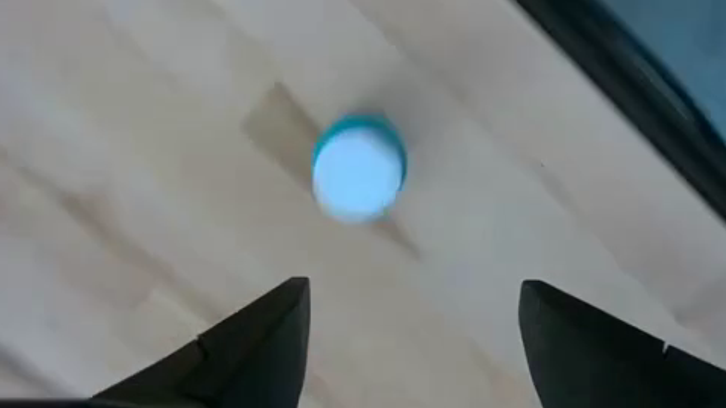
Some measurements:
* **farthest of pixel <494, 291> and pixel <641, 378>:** Pixel <494, 291>.
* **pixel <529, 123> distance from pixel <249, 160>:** 14.4 centimeters.
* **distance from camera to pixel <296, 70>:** 24.5 centimeters.
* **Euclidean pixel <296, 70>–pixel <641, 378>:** 21.4 centimeters.
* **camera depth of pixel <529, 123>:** 24.9 centimeters.
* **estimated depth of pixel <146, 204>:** 25.9 centimeters.
